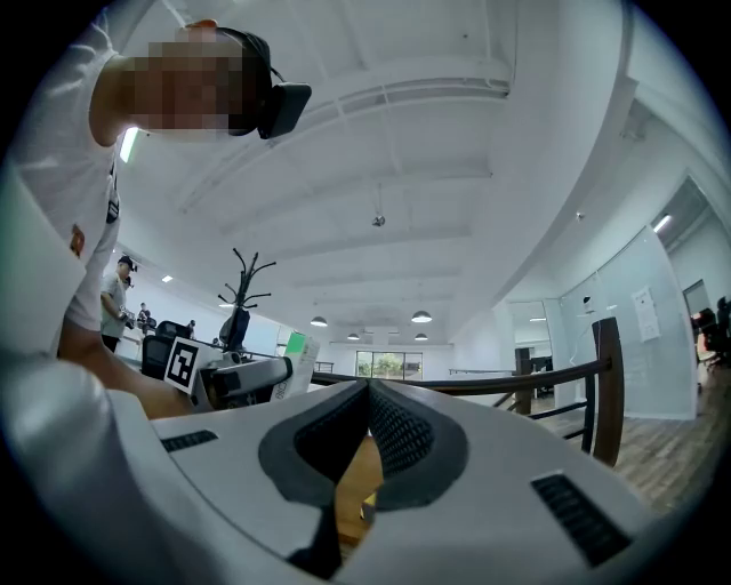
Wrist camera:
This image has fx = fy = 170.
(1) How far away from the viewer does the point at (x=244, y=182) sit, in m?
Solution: 2.68 m.
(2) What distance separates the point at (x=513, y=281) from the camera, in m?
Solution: 2.24 m.
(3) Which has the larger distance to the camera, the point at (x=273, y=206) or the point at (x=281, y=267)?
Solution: The point at (x=281, y=267).
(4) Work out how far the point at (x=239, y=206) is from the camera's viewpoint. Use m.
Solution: 3.21 m.
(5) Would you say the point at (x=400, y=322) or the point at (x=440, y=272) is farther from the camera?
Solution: The point at (x=400, y=322).
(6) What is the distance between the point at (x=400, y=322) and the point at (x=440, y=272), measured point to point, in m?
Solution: 3.55 m.
